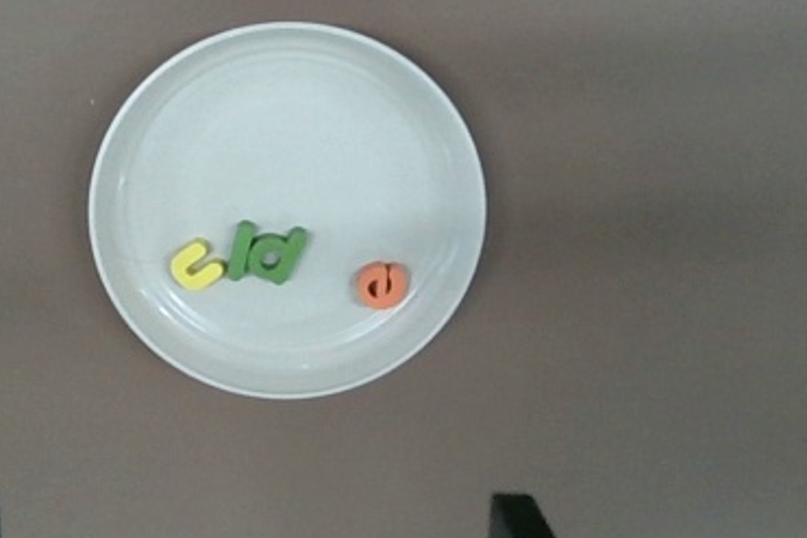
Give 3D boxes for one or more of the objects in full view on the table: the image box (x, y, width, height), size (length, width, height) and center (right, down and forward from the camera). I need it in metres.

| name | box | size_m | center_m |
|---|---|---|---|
| white plate | [89, 22, 396, 377] | [0.193, 0.193, 0.021] | [-0.058, -0.027, 0.431] |

